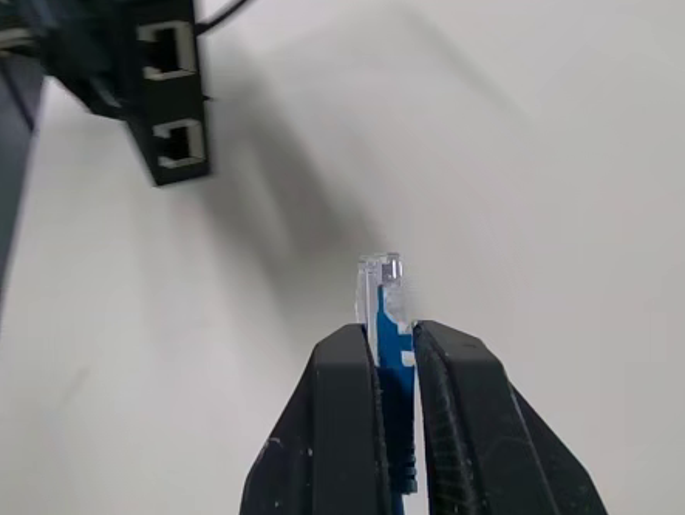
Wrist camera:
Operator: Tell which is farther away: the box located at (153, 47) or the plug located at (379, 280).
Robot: box
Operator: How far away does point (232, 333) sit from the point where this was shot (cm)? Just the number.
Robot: 22.0
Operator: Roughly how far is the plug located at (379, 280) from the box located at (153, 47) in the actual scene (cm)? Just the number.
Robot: 9.1
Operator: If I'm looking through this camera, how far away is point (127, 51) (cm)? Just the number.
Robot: 14.5
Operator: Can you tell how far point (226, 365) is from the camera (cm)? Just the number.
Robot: 21.1
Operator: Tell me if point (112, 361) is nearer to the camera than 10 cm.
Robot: No
